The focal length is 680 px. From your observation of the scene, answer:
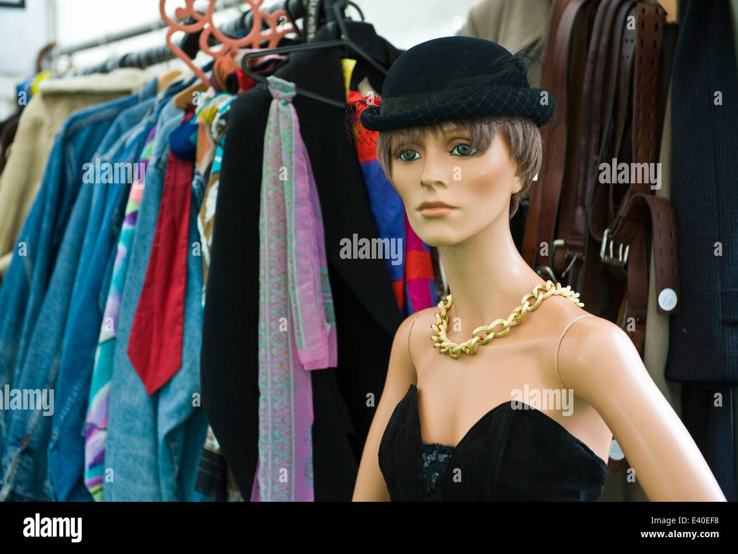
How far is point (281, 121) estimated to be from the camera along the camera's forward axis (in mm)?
1410

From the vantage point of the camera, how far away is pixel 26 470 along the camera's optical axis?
5.96 ft

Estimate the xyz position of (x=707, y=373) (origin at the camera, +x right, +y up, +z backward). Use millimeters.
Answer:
(579, -165, -1164)

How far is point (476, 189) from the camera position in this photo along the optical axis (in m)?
0.86

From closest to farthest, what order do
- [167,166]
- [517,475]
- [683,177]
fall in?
[517,475] → [683,177] → [167,166]

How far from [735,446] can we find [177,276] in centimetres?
123

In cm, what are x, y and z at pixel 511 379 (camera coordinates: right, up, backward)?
(18, -13, -86)

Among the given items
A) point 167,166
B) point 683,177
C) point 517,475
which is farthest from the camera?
point 167,166

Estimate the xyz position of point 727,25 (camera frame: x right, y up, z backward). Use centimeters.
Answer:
(66, 46, -126)

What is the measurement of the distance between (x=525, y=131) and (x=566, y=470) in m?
0.42

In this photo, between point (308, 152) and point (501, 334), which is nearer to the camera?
point (501, 334)

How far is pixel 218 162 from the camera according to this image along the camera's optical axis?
5.10 feet

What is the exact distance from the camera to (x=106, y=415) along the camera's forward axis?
5.54ft

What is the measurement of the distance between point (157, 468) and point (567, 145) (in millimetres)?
1175

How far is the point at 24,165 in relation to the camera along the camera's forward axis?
86.5 inches

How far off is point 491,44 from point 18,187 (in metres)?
1.82

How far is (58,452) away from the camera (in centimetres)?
174

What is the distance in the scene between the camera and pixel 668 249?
4.07 ft

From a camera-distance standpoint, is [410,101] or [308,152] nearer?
[410,101]

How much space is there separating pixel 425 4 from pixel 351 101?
742mm

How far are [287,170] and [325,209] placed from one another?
131 mm

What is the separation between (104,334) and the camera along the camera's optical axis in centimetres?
170

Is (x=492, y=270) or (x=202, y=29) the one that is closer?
(x=492, y=270)
